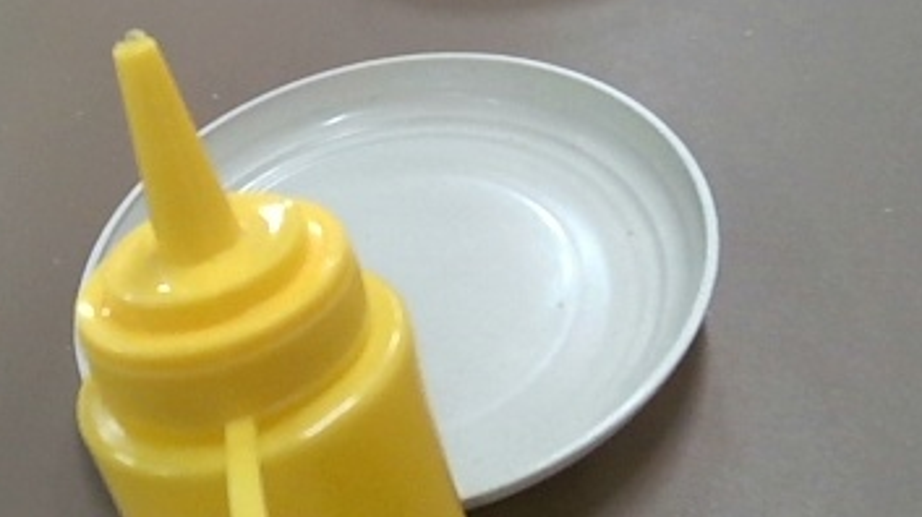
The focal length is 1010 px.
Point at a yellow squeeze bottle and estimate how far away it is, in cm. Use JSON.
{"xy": [231, 317], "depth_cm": 13.0}
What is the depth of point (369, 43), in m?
0.451
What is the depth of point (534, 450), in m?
0.262
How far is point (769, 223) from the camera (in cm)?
32.0
